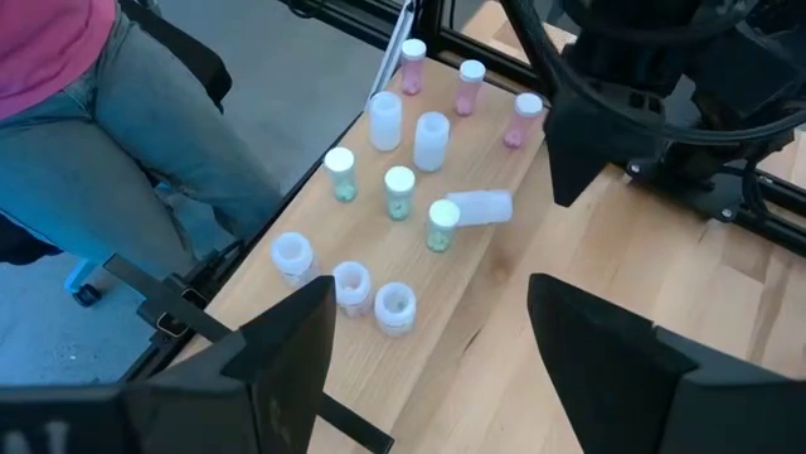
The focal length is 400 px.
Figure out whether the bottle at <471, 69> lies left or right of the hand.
That's right.
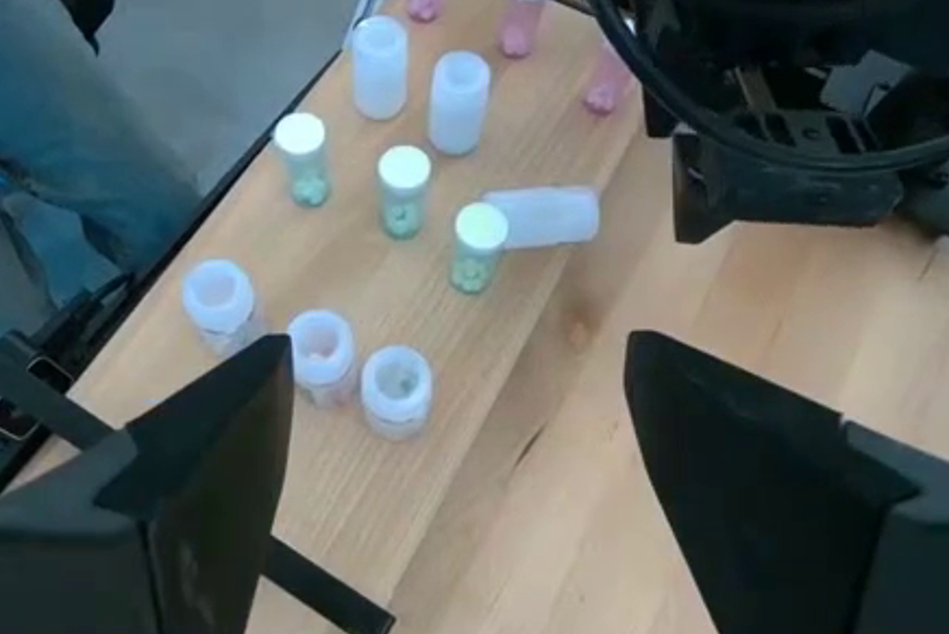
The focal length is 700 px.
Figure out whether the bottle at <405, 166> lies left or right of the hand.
That's left.
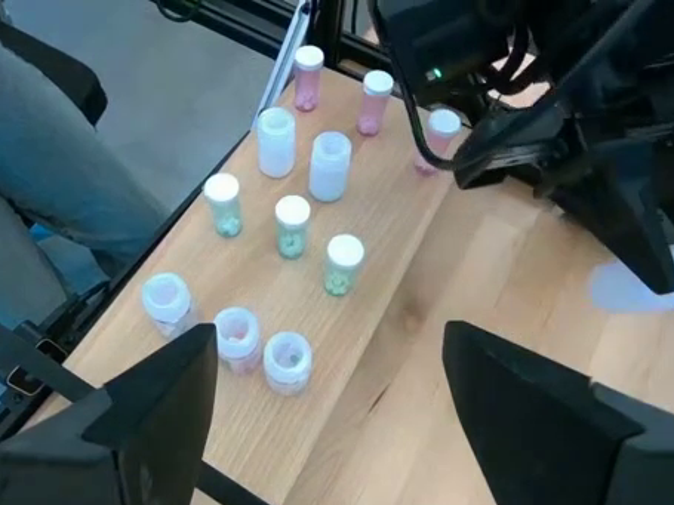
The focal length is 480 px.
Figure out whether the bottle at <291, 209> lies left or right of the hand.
That's left.
